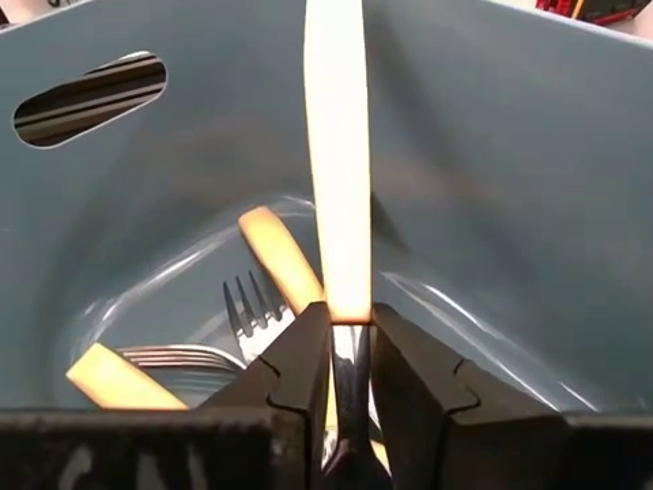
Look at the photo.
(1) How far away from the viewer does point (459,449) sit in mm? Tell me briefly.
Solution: It's 57 mm away.
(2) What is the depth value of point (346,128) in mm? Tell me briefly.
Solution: I'd estimate 93 mm.
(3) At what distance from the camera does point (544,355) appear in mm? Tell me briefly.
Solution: Looks like 180 mm.
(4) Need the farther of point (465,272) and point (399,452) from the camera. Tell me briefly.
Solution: I'd go with point (465,272).
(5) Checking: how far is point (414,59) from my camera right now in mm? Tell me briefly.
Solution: Around 160 mm.
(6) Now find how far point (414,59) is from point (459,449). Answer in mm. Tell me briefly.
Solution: Just about 139 mm.
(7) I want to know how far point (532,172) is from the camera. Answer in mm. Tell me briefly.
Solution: Roughly 149 mm from the viewpoint.
